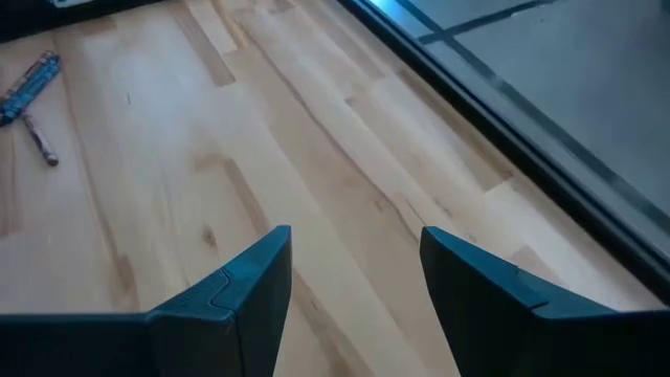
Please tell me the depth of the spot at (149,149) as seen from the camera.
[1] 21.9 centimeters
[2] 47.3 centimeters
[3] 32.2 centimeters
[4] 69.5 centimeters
[3]
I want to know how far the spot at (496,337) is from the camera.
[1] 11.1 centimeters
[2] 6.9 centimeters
[2]
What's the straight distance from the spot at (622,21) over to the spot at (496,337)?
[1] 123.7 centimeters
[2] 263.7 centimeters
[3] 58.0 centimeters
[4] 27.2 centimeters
[2]
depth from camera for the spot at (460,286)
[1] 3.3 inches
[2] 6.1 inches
[1]
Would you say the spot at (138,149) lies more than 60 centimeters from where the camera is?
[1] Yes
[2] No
[2]
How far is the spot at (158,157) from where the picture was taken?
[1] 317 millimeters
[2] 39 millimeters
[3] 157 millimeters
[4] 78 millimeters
[1]
